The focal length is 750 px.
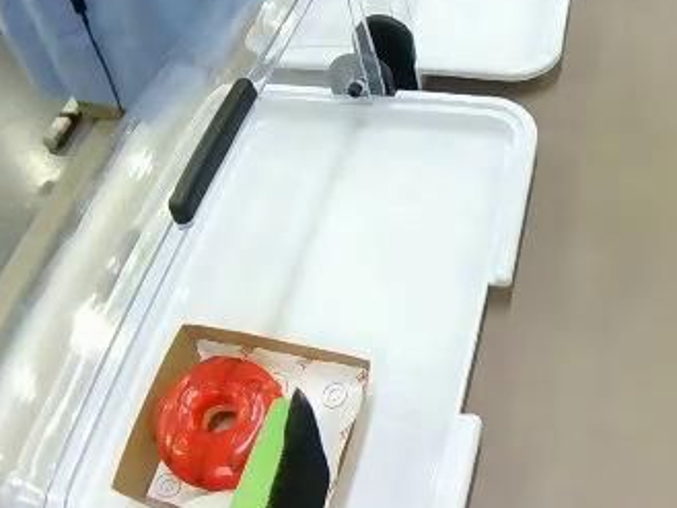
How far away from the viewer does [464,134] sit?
23.76 inches

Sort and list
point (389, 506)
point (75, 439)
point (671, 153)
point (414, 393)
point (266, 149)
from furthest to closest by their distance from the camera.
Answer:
point (266, 149)
point (671, 153)
point (414, 393)
point (389, 506)
point (75, 439)

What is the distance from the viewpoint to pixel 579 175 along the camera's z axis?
0.566 metres

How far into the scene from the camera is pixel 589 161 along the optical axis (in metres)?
0.573

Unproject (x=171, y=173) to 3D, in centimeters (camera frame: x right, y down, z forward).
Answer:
(-8.9, -4.1, 39.0)

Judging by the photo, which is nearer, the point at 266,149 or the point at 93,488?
the point at 93,488

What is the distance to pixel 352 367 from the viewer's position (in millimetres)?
484

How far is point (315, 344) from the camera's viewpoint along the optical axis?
0.523m

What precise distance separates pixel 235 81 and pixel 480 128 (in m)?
0.261

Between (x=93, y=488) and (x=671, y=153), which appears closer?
(x=93, y=488)

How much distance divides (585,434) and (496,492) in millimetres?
68

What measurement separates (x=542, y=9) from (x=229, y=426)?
491 millimetres

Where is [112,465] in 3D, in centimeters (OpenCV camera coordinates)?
(-15.7, 14.5, 48.3)

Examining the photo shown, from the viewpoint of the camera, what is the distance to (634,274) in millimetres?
505

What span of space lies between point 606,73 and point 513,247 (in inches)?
9.00

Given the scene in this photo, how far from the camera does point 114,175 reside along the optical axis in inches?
16.17

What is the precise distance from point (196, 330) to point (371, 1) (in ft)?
1.218

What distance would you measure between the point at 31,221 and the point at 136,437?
1635mm

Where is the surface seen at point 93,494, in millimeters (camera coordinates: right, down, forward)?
(-168, 163, 471)

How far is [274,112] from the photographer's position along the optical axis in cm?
66.2

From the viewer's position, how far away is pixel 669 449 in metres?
0.428

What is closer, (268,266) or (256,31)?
(256,31)

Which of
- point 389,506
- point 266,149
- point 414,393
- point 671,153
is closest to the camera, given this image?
point 389,506
